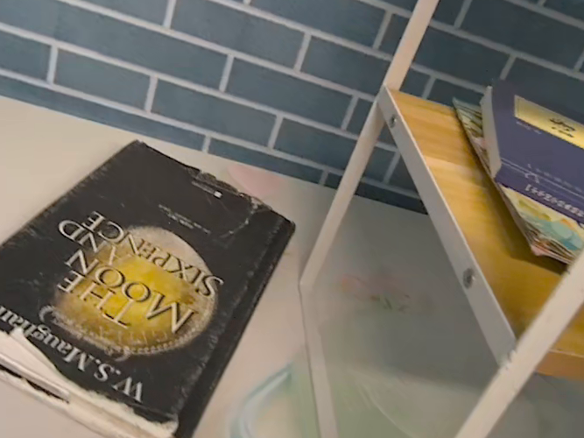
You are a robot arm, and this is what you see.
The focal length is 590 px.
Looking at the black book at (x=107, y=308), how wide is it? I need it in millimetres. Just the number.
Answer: 149
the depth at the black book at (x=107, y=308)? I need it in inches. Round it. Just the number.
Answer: 14
